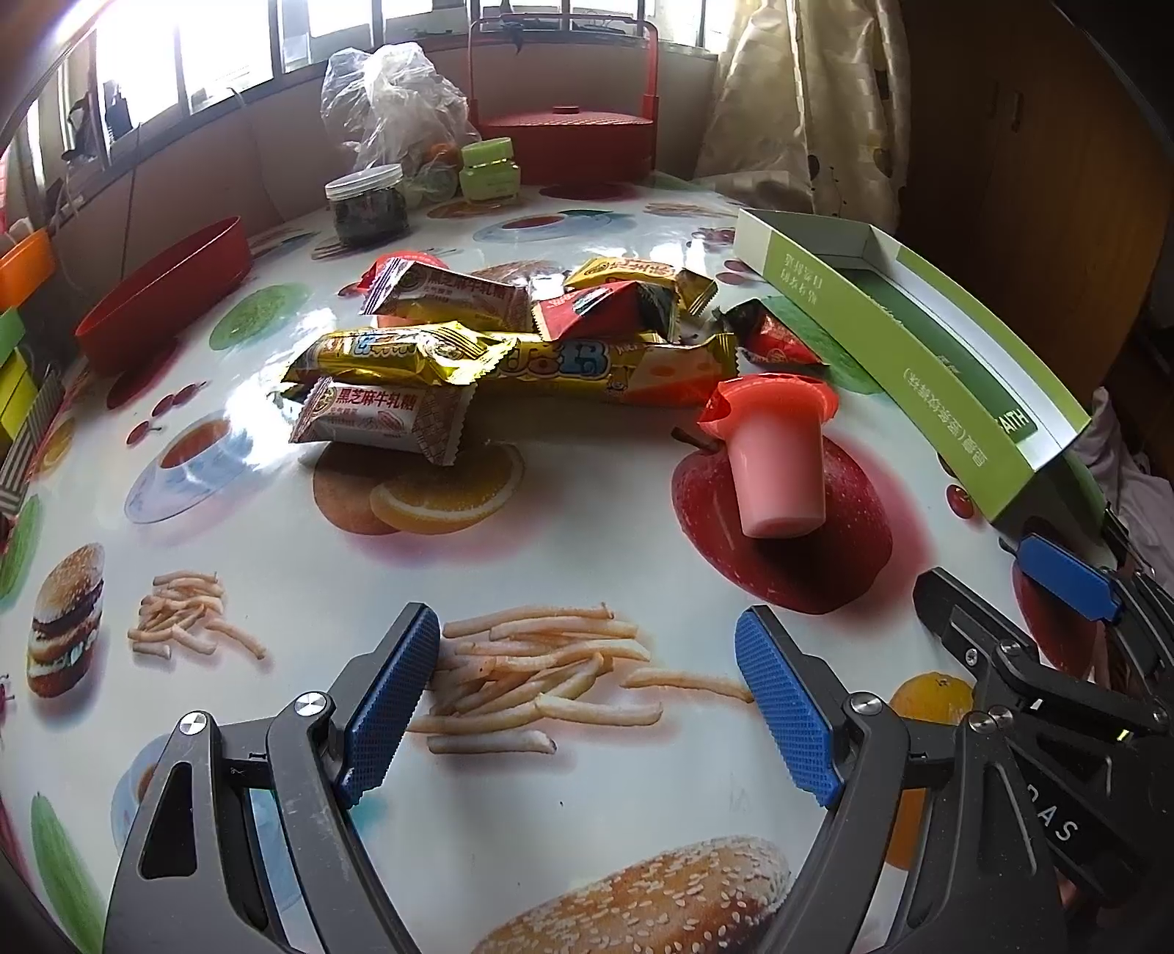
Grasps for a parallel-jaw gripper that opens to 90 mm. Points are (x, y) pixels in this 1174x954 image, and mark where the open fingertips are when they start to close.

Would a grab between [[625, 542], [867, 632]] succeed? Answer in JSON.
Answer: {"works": false, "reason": "misses"}

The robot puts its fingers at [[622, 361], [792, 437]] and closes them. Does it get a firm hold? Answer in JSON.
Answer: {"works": false, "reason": "finger_hits_object"}

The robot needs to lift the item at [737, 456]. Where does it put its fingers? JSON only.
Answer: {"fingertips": [[663, 427], [851, 528]]}

